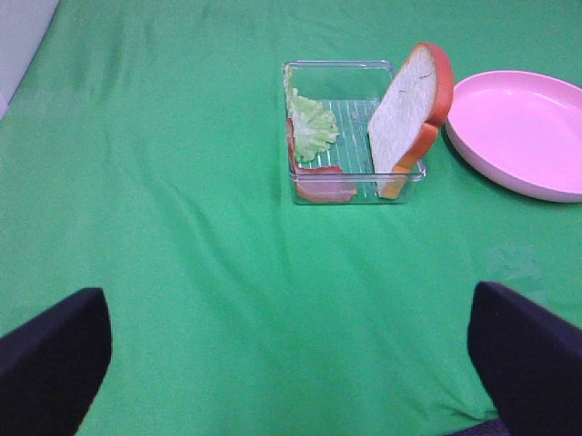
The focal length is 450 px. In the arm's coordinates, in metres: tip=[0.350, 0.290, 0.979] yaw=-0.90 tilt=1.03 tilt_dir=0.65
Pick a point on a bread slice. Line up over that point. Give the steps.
Bread slice: at (409, 117)
Where the gripper would land: below the picture
Gap right in the picture ≈ 0.123 m
Gap up in the picture ≈ 0.271 m
Picture right, in the arm's axes = (cos(yaw), sin(yaw)) = (cos(-0.90), sin(-0.90)) = (0.622, -0.783)
Picture up, in the arm's axes = (-sin(yaw), cos(yaw)) = (0.783, 0.622)
Move = gap right × picture right + gap up × picture up = 0.123 × (0.622, -0.783) + 0.271 × (0.783, 0.622) = (0.289, 0.072) m
Target = tip + move = (0.350, 0.290) + (0.289, 0.072) = (0.639, 0.362) m
Length of the move = √(0.289² + 0.072²) = 0.298 m
Already lined up (within 0.02 m)? 0.298 ≥ 0.02, so no
